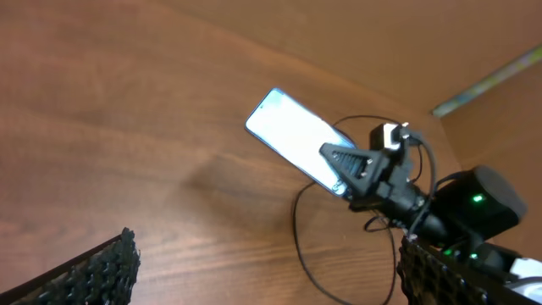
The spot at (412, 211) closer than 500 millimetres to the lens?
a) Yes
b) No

a

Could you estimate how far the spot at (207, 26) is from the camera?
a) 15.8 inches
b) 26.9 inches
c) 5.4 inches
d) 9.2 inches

b

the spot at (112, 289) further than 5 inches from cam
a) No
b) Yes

a

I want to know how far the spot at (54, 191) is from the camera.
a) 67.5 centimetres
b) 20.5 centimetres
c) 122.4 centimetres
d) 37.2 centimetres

d

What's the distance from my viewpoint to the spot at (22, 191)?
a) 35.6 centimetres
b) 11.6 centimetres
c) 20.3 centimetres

a

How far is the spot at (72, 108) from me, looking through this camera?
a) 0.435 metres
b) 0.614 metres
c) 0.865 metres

a

